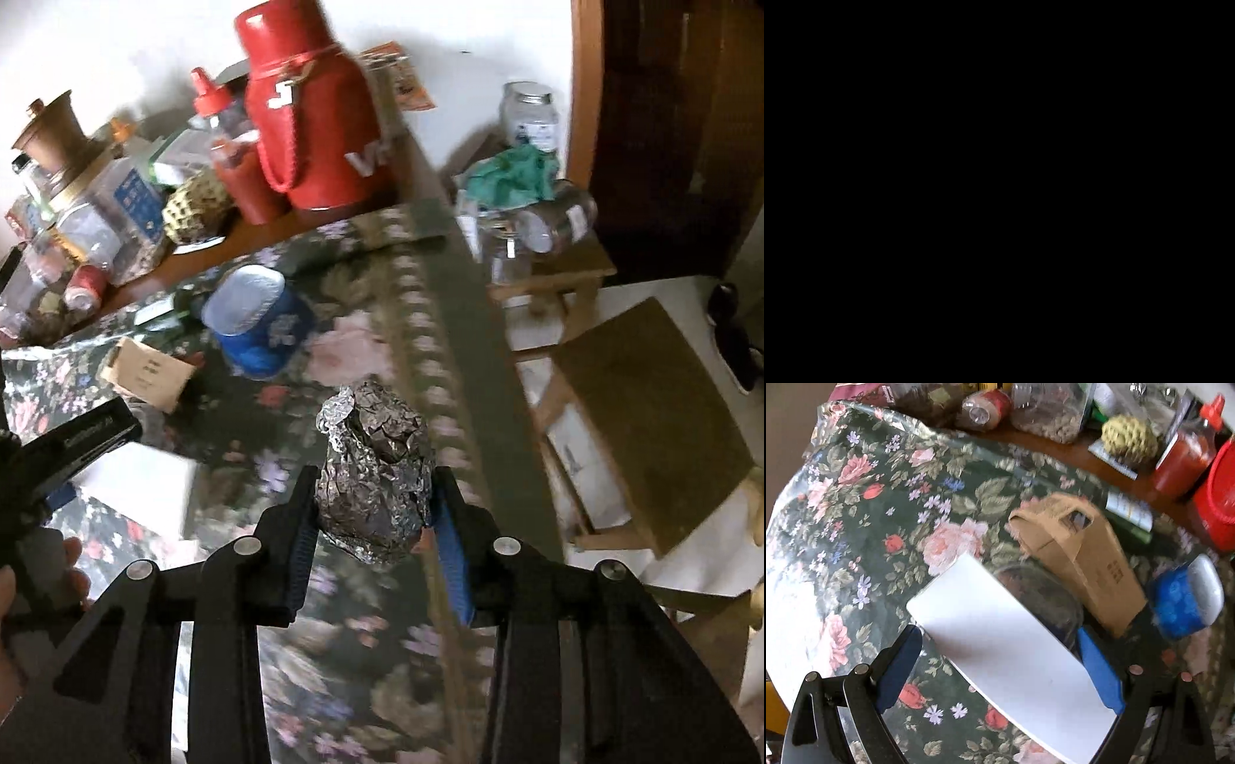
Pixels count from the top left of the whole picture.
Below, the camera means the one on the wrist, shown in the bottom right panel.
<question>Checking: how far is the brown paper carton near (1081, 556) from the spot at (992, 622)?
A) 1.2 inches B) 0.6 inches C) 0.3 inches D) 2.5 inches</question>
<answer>D)</answer>
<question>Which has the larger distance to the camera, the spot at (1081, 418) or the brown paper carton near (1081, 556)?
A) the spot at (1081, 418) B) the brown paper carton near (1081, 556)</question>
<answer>A)</answer>
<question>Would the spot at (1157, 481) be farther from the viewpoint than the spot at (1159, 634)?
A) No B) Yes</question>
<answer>B)</answer>
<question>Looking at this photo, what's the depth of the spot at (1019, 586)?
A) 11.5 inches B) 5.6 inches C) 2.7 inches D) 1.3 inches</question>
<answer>B)</answer>
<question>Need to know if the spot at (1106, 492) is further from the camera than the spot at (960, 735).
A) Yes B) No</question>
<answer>A)</answer>
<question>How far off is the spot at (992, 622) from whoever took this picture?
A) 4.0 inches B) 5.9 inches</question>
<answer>A)</answer>
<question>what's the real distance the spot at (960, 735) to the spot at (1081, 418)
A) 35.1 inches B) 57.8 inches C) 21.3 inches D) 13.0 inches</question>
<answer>D)</answer>
